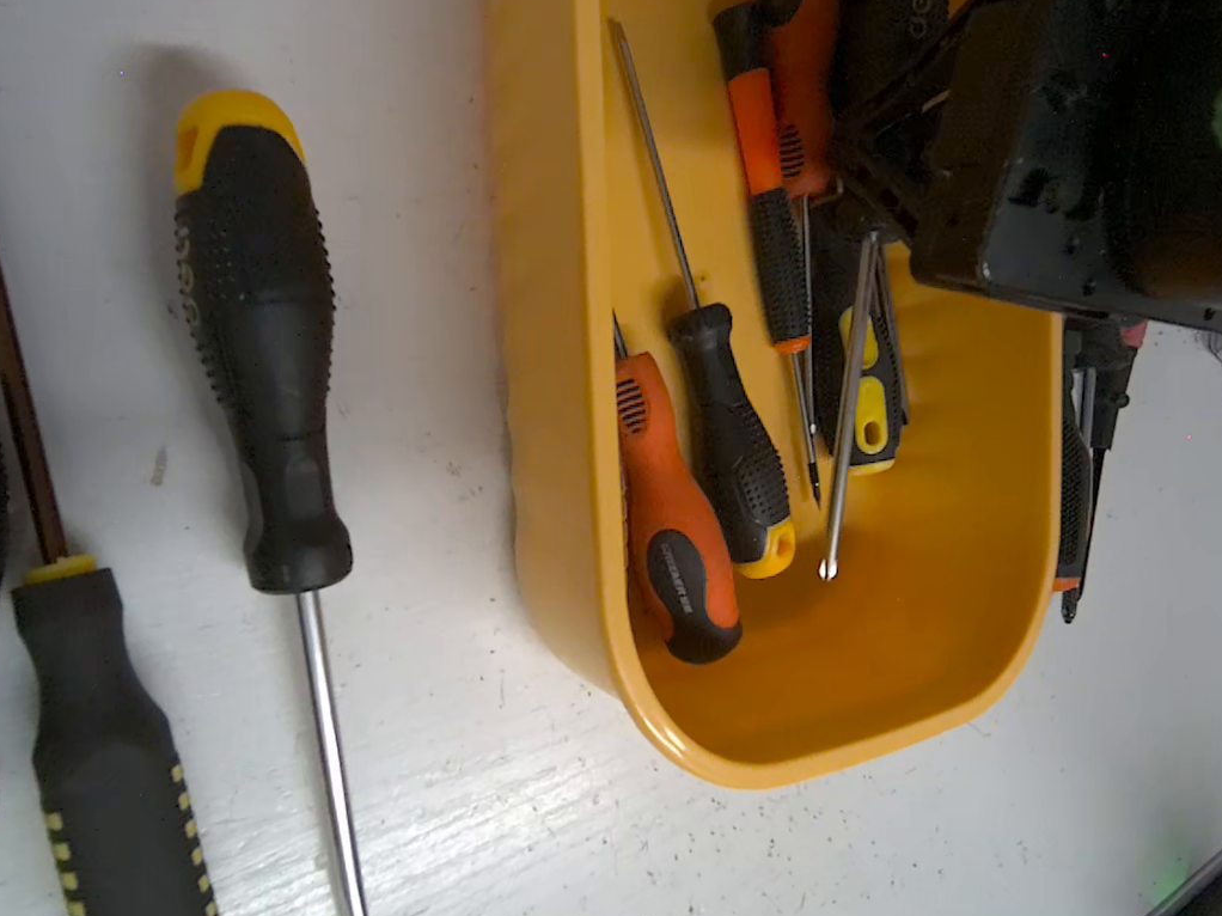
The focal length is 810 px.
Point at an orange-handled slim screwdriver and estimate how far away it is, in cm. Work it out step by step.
Pixel: (684, 582)
Edge pixels: (643, 353), (697, 664)
Apparent span = sqrt((697 - 643)^2 + (664 - 353)^2) = 316 px
True span ≈ 8.1 cm
Distance = focal length * true span / apparent span = 810 * 8.1 / 316 = 20.8 cm
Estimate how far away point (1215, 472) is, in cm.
42.9
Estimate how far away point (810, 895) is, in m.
0.29
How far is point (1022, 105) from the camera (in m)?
0.13
